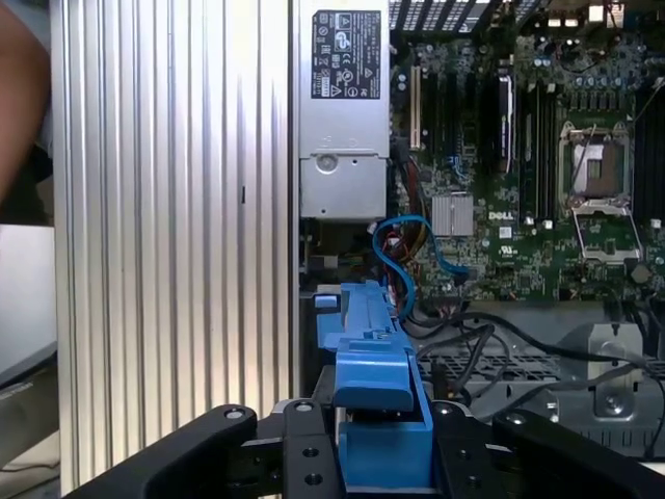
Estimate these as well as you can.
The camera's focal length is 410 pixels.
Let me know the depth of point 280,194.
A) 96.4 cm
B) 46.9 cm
B
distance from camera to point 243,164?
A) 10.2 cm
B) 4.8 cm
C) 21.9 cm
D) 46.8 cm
D
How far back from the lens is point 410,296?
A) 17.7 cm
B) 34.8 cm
B
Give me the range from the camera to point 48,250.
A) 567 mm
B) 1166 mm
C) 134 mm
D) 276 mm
A
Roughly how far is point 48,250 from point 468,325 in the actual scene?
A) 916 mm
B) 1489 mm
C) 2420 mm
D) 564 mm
D
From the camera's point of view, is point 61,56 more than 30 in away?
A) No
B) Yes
A
